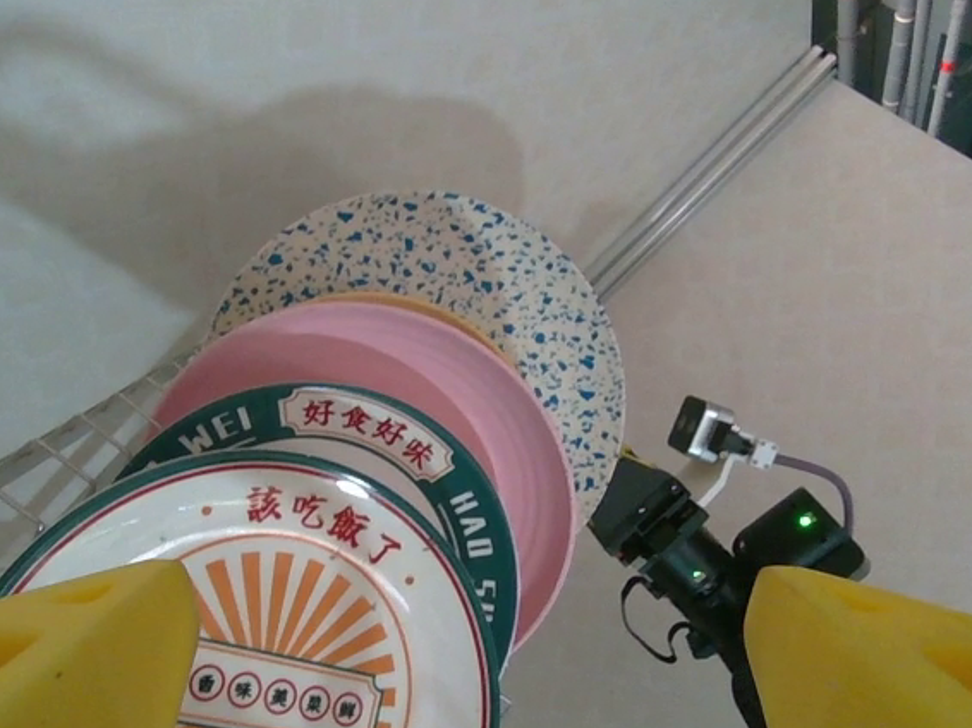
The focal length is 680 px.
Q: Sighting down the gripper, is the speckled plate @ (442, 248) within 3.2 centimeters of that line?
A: no
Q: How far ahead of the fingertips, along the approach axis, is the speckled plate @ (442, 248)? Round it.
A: 31 centimeters from the fingertips.
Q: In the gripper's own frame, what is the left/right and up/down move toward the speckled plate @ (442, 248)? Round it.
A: The gripper should go 2 centimeters to the left and 5 centimeters down.
